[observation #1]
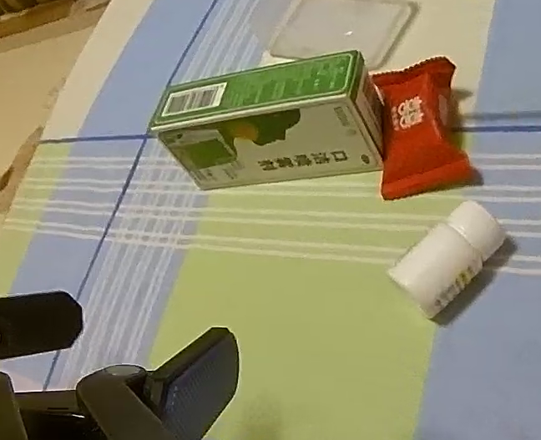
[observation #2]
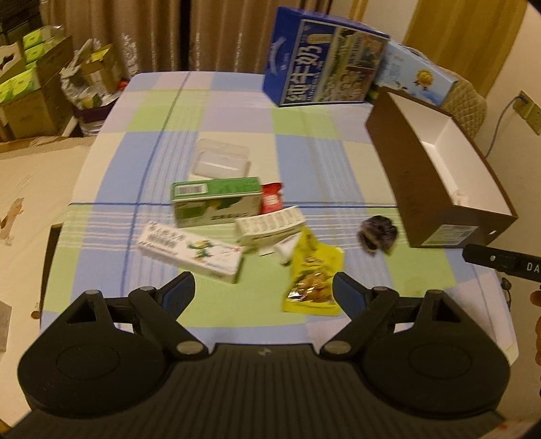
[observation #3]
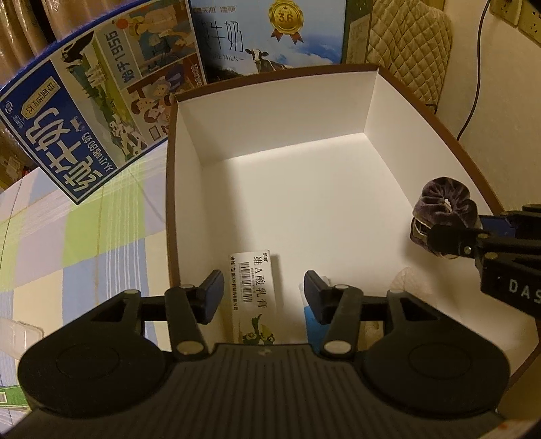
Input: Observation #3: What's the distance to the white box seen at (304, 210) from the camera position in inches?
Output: 11.2
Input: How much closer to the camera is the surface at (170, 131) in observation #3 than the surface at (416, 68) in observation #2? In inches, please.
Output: 10.8
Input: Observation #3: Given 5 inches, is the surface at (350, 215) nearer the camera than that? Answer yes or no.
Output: No
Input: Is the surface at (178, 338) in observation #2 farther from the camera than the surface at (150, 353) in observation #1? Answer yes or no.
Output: No
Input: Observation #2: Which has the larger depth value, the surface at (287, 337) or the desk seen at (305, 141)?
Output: desk seen at (305, 141)
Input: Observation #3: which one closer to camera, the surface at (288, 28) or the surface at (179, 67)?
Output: surface at (288, 28)
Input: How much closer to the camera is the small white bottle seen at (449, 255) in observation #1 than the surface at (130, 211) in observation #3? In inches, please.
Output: 2.5
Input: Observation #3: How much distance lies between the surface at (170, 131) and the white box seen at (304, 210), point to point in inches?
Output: 6.6
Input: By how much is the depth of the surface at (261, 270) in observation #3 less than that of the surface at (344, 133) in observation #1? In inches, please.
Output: 2.7
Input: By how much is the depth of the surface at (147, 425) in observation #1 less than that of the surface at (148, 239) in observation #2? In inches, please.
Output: 7.9
